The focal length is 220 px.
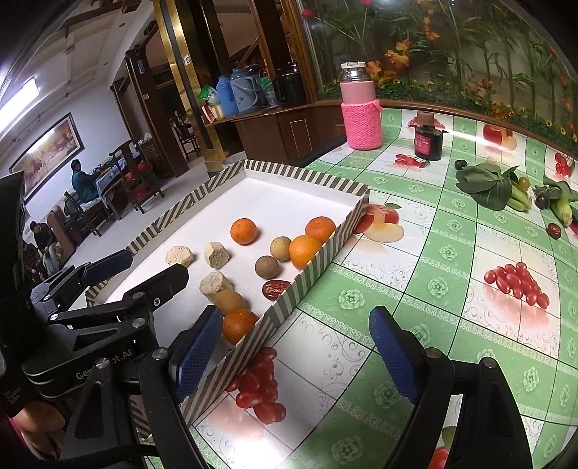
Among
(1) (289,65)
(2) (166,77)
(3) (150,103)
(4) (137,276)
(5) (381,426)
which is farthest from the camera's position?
(2) (166,77)

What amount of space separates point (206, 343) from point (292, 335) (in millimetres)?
94

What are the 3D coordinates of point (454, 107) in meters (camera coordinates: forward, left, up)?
(0.749, -0.828, 0.731)

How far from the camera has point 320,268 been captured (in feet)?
0.649

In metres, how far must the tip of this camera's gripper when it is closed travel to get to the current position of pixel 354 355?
0.063

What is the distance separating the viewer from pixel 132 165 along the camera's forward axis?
2.114 m

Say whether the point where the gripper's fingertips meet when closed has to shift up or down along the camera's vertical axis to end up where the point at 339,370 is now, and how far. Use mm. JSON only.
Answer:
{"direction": "down", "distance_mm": 52}

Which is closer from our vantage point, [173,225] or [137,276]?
[137,276]

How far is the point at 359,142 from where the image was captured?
39.7 cm

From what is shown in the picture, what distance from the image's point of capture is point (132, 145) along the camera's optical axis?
2.696 m

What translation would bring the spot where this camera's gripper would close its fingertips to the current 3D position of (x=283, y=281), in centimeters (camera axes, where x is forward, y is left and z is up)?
(6.4, 1.1, 0.8)

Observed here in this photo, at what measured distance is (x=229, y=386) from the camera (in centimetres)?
14.6

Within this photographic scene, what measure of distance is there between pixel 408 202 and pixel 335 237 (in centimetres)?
13.8

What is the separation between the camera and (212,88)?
53.85 inches

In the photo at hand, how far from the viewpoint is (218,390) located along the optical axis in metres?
0.136

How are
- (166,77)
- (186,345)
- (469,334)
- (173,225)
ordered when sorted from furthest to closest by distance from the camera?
(166,77) > (173,225) > (469,334) > (186,345)

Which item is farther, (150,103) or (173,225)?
(150,103)

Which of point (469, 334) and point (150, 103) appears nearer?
point (469, 334)

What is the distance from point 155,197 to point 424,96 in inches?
132.41

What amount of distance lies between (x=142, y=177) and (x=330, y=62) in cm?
261.1

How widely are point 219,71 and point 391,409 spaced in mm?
2334

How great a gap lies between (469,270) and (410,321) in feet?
0.289

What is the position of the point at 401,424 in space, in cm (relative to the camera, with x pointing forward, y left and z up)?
(9.9, -7.0, -11.6)

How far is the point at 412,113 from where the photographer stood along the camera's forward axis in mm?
416

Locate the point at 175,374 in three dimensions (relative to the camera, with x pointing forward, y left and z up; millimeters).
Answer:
(61, 42, -45)

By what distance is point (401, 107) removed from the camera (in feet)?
2.934

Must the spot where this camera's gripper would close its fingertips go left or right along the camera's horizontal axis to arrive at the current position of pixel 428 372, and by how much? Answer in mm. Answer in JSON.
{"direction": "right", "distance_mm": 47}
